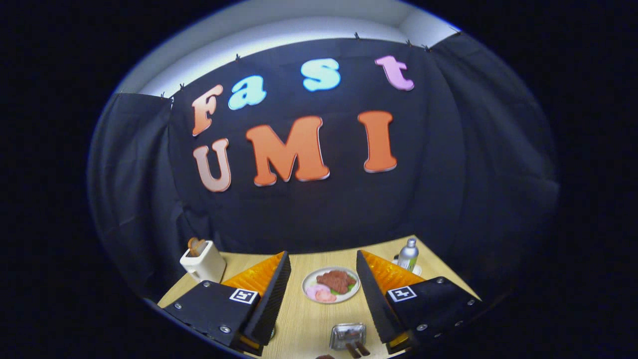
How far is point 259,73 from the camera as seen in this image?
0.608 metres

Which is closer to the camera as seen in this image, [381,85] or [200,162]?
[381,85]

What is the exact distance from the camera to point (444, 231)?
73.7cm

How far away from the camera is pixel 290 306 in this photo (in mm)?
386

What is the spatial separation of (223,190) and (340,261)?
0.717m

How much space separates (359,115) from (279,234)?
76.6 cm

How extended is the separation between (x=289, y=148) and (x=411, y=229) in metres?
0.801

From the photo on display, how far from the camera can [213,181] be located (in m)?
0.756

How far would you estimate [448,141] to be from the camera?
0.619 metres

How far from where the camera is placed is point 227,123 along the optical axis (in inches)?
26.46

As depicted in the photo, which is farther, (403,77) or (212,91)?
(212,91)

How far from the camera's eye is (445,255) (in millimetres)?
760

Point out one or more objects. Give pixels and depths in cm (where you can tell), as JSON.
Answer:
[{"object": "round white plate", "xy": [305, 283], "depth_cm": 49.4}, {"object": "white toaster", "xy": [203, 263], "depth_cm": 42.9}, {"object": "light wooden table", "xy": [304, 324]}, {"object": "silver bottle", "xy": [408, 253], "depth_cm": 39.5}, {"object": "small shiny metal tray", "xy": [348, 334]}]

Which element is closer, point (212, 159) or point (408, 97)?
point (408, 97)

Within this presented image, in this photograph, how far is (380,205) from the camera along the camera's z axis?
748 millimetres

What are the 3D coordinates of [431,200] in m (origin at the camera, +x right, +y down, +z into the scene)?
(0.562, 0.087, 0.709)

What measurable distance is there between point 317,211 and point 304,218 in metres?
0.075

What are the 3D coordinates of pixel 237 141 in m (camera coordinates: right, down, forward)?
(-0.420, -0.250, 0.692)
